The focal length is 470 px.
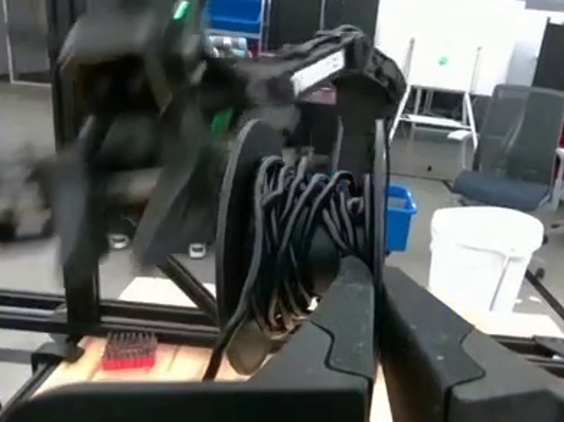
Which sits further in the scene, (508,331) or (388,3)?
(388,3)

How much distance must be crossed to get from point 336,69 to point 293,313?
0.41 m

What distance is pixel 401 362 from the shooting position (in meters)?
0.08

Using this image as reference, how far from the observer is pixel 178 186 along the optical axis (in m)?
0.23

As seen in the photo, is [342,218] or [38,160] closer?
[342,218]

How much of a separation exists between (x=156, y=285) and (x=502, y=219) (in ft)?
4.77

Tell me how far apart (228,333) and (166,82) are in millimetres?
188

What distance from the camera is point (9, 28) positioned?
5.33m

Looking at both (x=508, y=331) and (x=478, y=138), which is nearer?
(x=508, y=331)

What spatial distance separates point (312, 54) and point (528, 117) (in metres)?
2.72

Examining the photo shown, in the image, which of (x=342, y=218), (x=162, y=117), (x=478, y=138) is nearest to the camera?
(x=342, y=218)

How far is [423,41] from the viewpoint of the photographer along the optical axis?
13.982 feet

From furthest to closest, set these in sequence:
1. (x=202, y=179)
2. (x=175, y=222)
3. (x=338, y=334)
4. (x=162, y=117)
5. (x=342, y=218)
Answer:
1. (x=162, y=117)
2. (x=202, y=179)
3. (x=175, y=222)
4. (x=342, y=218)
5. (x=338, y=334)

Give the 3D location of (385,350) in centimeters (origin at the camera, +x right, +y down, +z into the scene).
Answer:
(2.0, 2.7, 8.8)

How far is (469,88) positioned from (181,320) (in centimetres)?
431.3

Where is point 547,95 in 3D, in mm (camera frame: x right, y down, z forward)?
(1584, -690, 2616)

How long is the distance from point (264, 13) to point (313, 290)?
393.6 centimetres

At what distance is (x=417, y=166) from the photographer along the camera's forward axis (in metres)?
4.78

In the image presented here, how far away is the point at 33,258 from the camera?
8.174 feet

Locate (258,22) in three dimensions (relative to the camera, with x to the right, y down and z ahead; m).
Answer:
(-0.176, -1.497, 3.703)

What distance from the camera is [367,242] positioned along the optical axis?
0.12m

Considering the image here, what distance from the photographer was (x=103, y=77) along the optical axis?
0.871 feet

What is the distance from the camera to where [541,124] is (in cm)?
263.3
